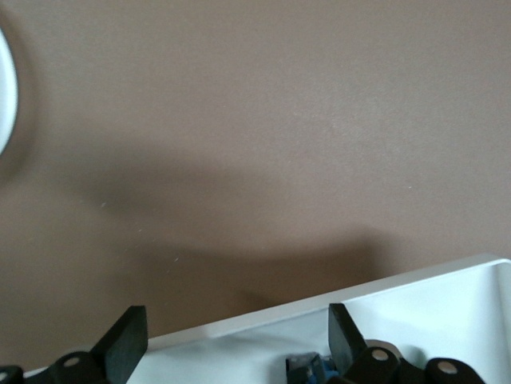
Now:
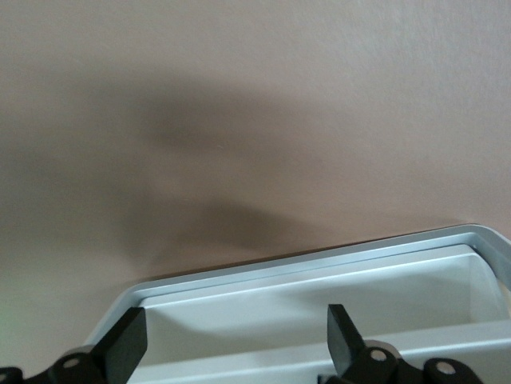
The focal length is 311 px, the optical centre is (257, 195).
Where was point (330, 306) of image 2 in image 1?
on the gripper
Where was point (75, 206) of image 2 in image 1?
out of view
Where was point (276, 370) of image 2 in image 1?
out of view
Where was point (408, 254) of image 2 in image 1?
out of view
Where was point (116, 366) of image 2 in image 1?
on the gripper
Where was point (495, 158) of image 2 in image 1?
out of view
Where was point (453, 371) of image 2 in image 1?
on the gripper
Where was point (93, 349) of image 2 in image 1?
on the gripper
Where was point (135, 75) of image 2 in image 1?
[186, 329]
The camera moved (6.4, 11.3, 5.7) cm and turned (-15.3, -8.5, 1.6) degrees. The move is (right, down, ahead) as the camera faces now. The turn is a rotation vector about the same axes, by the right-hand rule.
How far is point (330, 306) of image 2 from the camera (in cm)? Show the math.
In image 1: it moves with the camera, so can't triangulate
Depth ~ 14.6 cm
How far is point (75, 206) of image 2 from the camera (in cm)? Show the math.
In image 1: out of view, so can't triangulate
Depth ~ 24.4 cm
